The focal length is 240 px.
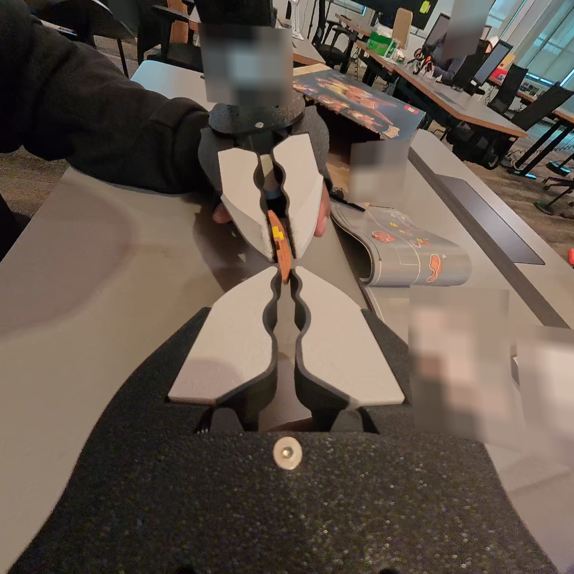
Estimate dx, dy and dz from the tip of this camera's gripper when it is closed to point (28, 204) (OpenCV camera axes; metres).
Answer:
(-1.216, -0.381, 0.989)

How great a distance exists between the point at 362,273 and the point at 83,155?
328 mm

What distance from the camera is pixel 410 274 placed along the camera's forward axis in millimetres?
256

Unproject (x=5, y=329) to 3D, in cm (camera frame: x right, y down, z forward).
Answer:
(-19.0, 2.9, 16.3)

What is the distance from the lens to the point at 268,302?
9.8cm

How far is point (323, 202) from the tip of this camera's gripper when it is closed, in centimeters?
6.0

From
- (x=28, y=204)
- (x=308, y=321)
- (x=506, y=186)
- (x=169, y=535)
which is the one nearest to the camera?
(x=169, y=535)

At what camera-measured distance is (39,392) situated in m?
0.15

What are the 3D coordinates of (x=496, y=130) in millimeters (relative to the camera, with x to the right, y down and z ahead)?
(1765, -1323, 2032)

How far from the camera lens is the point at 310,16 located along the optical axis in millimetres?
3747

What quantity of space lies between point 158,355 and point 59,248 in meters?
0.21

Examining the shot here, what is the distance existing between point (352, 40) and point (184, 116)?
4.46 m

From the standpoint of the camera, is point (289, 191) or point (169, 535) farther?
point (289, 191)

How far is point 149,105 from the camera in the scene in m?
0.25

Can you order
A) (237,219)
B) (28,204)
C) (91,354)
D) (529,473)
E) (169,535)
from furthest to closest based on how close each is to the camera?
1. (28,204)
2. (529,473)
3. (91,354)
4. (237,219)
5. (169,535)

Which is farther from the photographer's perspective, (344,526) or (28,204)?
(28,204)

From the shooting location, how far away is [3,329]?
0.534 feet

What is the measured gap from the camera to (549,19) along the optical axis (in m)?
4.41

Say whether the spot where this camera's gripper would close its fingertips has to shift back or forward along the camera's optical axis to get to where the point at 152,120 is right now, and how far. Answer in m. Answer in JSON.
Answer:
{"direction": "forward", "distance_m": 0.101}

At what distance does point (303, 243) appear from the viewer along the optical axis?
0.454ft

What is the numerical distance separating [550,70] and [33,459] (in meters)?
8.03

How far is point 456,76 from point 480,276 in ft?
11.59

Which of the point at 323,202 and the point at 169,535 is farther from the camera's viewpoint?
the point at 323,202

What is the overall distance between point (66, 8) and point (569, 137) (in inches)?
286.50

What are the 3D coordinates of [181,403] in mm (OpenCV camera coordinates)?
(-27, 30, 63)

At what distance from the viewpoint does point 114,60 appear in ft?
7.55

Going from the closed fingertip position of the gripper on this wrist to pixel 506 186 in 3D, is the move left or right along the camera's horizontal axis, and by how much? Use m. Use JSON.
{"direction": "right", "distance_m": 2.918}
